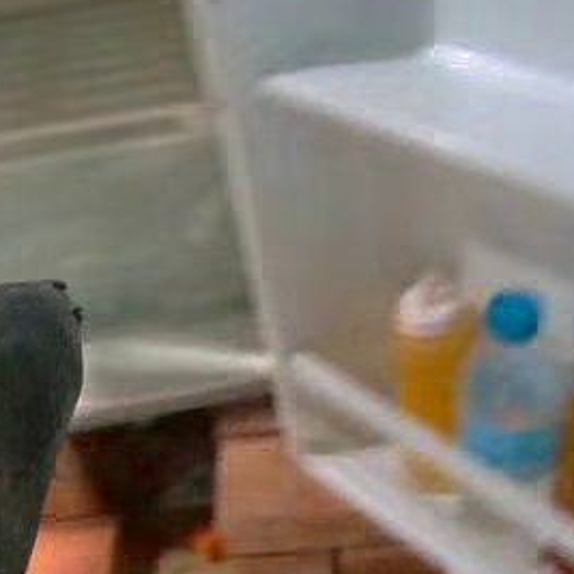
What's the distance to the white cap at x=433, y=302 from the camera position?
Answer: 21 inches
1 inch wide hole, the white cap at x=433, y=302 pass or not
Reply YES or NO.
Answer: NO
